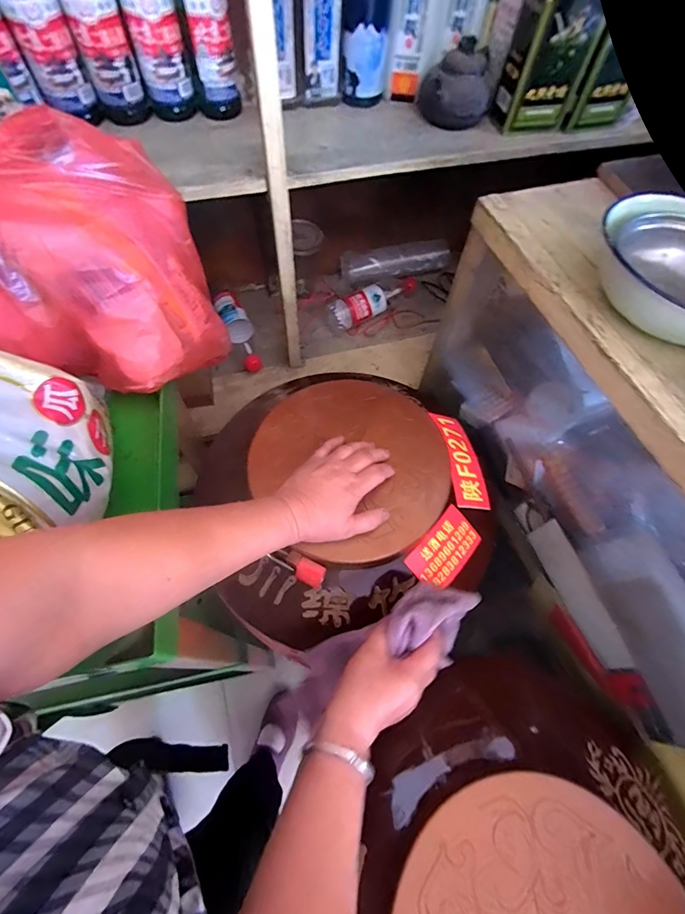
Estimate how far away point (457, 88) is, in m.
0.535
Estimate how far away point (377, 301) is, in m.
0.842
